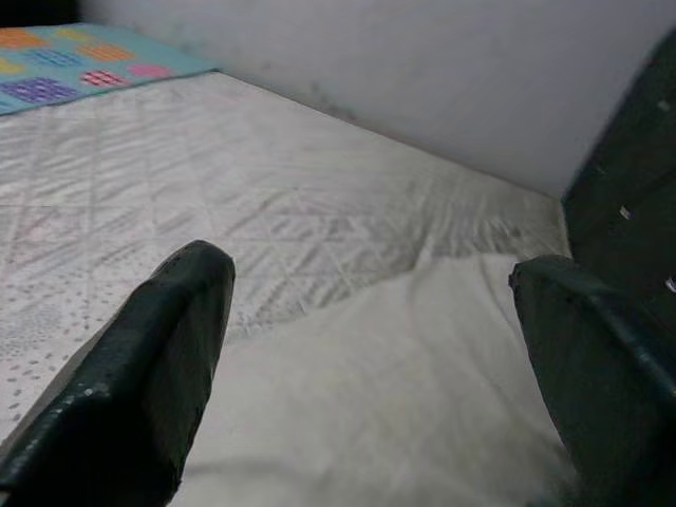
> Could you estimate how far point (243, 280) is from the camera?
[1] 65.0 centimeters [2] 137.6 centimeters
1
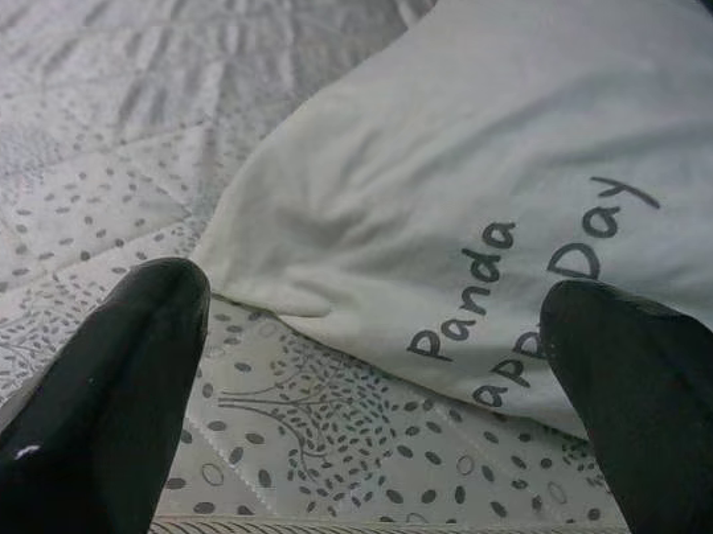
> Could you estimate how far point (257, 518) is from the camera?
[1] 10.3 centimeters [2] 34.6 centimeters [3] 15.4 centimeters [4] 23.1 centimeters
4
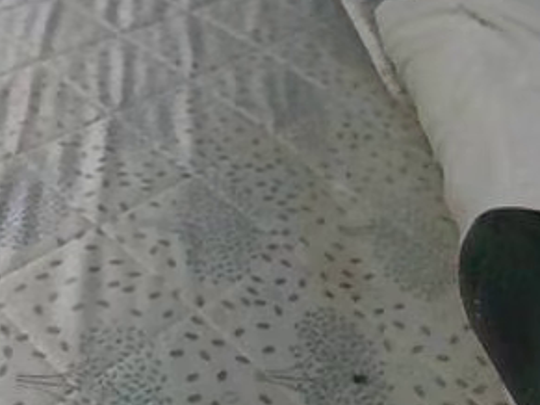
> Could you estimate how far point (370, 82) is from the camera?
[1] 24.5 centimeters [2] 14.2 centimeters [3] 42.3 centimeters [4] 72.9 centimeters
4
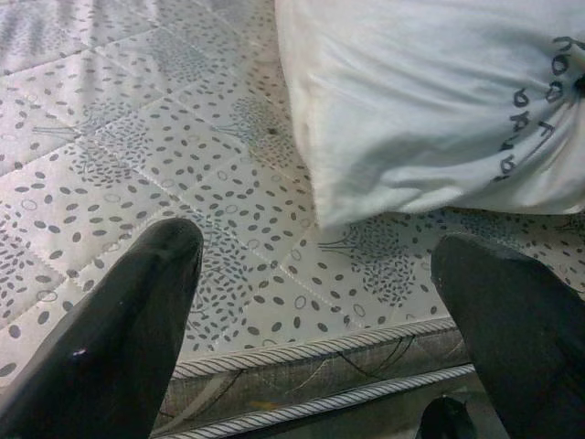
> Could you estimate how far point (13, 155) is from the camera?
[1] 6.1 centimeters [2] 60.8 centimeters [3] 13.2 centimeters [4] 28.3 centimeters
4
